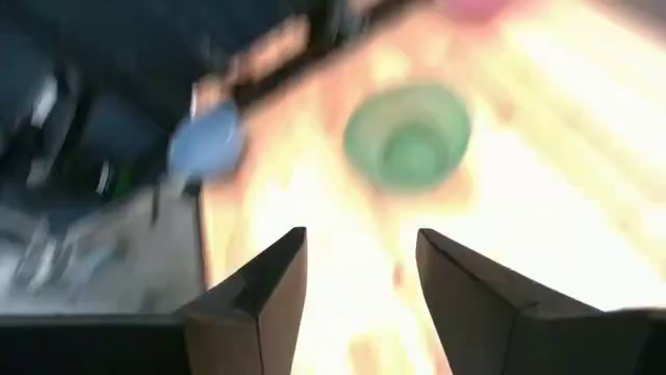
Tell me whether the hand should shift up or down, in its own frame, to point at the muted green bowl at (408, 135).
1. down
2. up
1
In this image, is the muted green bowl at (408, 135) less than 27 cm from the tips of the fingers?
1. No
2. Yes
1
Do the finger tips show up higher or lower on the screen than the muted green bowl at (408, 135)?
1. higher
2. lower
2
